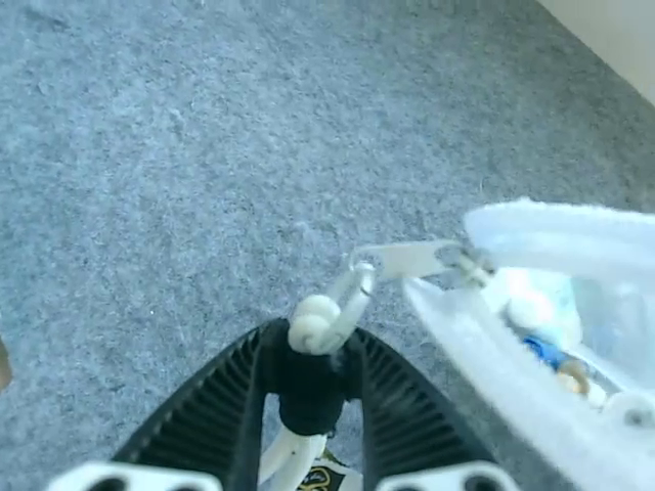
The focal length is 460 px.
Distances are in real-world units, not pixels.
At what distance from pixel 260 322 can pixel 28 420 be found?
9.9 cm

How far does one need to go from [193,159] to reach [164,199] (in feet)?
0.11

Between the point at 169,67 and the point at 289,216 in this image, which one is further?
the point at 169,67

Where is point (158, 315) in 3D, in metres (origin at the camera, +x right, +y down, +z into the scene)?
(-0.084, 0.032, 0.214)

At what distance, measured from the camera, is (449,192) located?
0.977 ft

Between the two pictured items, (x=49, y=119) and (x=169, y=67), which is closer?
(x=49, y=119)

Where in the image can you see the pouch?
(553, 240)

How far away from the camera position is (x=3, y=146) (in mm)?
239

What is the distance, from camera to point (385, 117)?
0.32 metres

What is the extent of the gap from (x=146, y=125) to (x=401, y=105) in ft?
0.56

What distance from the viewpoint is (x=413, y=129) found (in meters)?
0.32

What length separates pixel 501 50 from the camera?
0.40 metres

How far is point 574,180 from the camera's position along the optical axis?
1.095ft

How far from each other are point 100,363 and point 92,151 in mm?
118

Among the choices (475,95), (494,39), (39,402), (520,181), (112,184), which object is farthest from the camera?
(494,39)

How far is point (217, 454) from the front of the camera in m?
0.08

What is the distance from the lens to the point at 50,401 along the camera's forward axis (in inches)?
7.33

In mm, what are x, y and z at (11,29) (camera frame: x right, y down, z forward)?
(-201, -133, 280)
